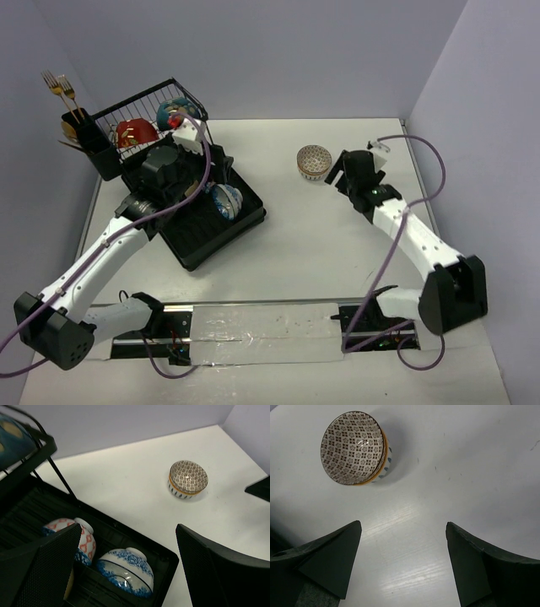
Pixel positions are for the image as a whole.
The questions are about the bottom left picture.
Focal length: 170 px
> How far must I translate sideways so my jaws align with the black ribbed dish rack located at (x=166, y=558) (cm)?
right by 8.1 centimetres
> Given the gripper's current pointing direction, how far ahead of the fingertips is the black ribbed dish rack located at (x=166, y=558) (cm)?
7.1 centimetres
